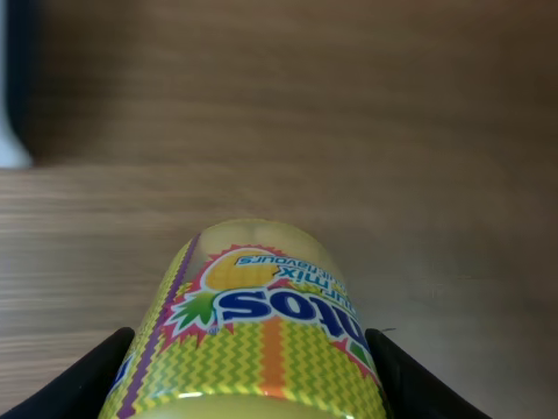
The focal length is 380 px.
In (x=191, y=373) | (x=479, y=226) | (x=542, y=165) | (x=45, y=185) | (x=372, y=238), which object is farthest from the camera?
(x=542, y=165)

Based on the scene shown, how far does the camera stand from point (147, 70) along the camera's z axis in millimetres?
225

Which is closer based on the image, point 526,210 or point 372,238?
point 372,238

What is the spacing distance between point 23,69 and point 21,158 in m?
0.046

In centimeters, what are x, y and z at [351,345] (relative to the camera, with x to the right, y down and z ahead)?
(1.5, 2.8, 7.8)

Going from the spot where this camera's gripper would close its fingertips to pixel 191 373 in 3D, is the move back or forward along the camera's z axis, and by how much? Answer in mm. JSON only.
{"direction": "back", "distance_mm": 32}

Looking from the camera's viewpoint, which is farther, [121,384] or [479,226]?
[479,226]

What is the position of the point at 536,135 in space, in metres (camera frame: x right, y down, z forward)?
(0.187, -0.054, 0.288)

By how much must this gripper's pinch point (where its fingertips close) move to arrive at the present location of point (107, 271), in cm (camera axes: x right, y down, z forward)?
(-8.7, 0.0, 10.8)

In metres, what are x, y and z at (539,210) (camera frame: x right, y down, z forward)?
(0.182, 0.000, 0.278)

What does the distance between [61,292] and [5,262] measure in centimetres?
3.4

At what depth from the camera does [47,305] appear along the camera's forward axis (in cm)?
19.2

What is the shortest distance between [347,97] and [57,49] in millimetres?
183

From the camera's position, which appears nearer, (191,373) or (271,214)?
(191,373)

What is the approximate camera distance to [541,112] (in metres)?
0.293

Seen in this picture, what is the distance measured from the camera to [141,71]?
22.4 centimetres

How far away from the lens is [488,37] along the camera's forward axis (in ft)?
0.960

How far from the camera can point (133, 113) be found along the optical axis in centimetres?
21.9

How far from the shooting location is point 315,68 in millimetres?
254

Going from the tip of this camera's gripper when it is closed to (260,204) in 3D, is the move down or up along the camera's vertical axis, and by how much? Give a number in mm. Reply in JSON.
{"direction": "up", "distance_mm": 38}

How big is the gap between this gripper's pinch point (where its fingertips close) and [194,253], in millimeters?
29

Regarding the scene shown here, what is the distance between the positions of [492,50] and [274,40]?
166mm

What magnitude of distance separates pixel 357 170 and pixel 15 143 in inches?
7.67

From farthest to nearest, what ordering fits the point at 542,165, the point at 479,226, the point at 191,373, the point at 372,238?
the point at 542,165, the point at 479,226, the point at 372,238, the point at 191,373

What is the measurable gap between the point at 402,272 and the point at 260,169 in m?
0.111

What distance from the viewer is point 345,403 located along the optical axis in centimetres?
6.4

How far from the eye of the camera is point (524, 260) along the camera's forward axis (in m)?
0.268
